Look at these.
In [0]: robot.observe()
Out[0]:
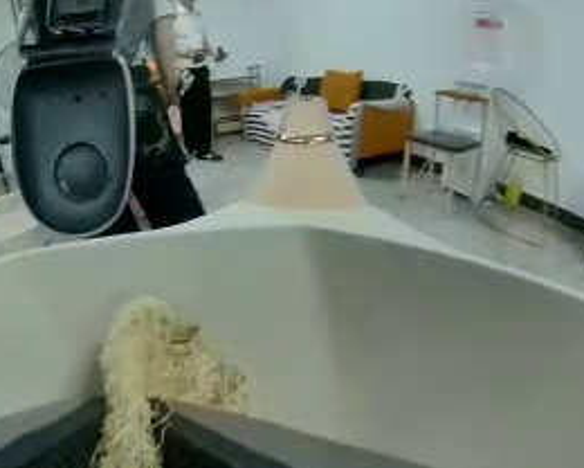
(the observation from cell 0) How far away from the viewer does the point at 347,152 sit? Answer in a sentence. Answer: The estimated depth of the point at 347,152 from the camera is 2.69 m.
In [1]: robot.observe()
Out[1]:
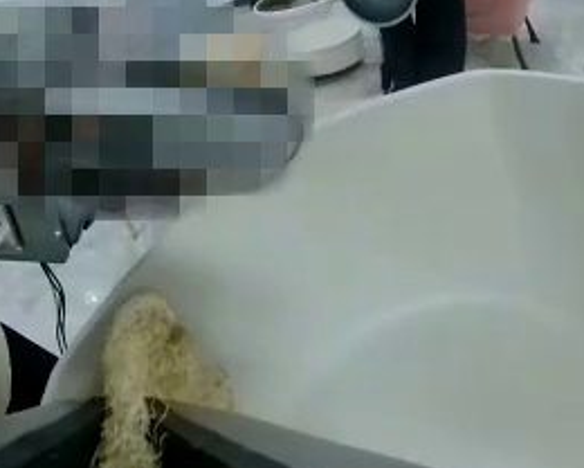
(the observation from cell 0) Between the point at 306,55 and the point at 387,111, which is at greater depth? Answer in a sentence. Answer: For the point at 306,55 versus the point at 387,111, the deeper object is the point at 306,55.
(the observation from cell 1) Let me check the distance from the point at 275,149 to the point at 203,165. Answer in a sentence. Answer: The point at 275,149 and the point at 203,165 sit about 0.03 m from each other.
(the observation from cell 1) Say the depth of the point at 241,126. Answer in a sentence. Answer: In camera coordinates, the point at 241,126 has a depth of 0.13 m.
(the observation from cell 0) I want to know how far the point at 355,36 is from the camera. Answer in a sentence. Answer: The camera's distance to the point at 355,36 comes out to 3.00 m.
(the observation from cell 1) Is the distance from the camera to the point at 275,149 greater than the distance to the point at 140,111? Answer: yes
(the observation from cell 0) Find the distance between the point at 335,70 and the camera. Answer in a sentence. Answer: The camera is separated from the point at 335,70 by 3.15 m.
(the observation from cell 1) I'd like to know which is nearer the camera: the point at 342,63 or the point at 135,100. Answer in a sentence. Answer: Depth-wise, of the point at 342,63 and the point at 135,100, the nearer is the point at 135,100.
